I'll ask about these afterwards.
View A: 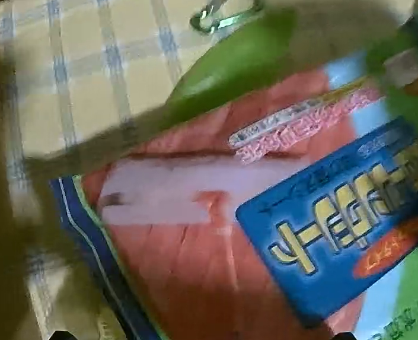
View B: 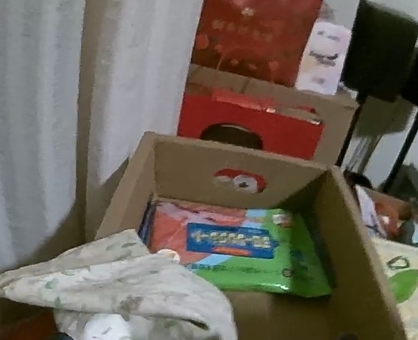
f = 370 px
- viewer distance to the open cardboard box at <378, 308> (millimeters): 256
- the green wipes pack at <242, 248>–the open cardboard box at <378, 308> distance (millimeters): 165
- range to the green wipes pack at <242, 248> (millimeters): 383
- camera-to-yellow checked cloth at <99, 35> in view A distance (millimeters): 187
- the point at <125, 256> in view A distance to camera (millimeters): 117
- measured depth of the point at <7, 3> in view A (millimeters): 189
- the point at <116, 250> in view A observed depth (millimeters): 118
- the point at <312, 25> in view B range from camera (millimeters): 700
